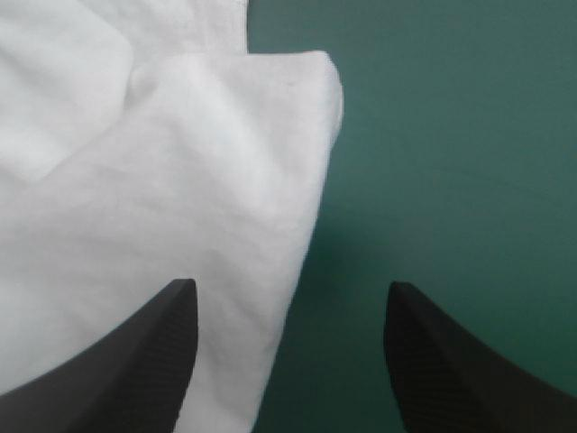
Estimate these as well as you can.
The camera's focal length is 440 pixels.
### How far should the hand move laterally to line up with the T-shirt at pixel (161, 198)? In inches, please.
1.8 inches left

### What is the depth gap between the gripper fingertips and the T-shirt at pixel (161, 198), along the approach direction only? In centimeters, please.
approximately 4.0 centimeters

